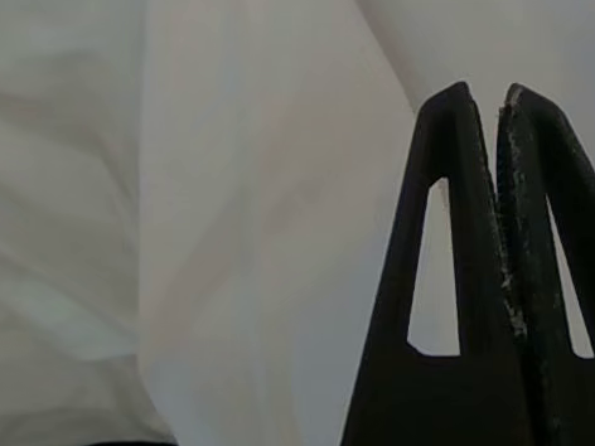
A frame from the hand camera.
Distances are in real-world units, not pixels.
| est. distance pixel [540, 18] to pixel [264, 40] | 7.0 cm |
| pixel [540, 18] z distance from camera | 19.7 cm |
| pixel [193, 32] distance from lens | 19.3 cm |
| Distance (pixel [172, 11], pixel [6, 276]) | 16.8 cm |
| pixel [64, 27]/pixel [289, 18] closer to camera | Pixel [289, 18] |
| depth to pixel [172, 11] | 19.3 cm |
| pixel [193, 32] distance from pixel [289, 18] | 2.2 cm |
